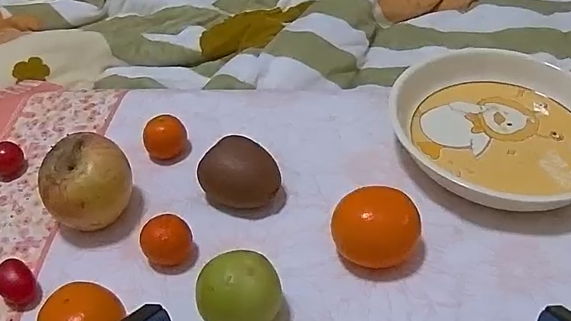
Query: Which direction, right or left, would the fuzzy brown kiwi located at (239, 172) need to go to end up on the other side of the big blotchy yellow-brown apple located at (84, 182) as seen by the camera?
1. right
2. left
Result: 2
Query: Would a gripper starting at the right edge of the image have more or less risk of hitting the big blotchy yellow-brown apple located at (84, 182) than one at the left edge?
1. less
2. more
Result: 1
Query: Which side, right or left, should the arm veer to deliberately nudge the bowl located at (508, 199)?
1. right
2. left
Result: 1
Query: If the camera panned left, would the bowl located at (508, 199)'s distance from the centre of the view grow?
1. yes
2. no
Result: 1
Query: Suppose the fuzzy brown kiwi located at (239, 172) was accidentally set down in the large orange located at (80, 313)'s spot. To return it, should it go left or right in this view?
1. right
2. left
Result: 1
